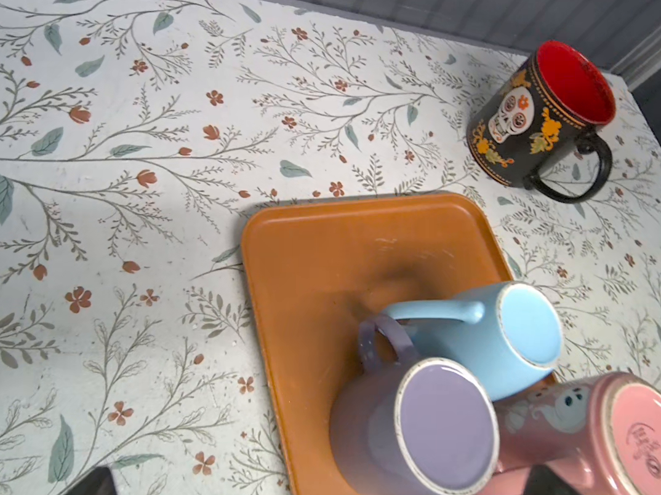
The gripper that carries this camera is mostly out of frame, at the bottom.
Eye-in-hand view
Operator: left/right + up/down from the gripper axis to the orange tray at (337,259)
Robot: Right by 20 millimetres; down by 83 millimetres
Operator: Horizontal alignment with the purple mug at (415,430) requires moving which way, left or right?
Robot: Right
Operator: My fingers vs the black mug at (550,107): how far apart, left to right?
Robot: Right by 232 millimetres
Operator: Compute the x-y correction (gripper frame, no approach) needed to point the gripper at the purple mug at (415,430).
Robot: Right by 57 millimetres; down by 106 millimetres
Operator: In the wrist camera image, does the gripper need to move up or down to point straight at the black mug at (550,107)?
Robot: Up
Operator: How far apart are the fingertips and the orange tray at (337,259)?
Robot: About 280 millimetres
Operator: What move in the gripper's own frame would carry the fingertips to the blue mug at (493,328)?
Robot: Right by 116 millimetres; down by 75 millimetres; forward by 159 millimetres
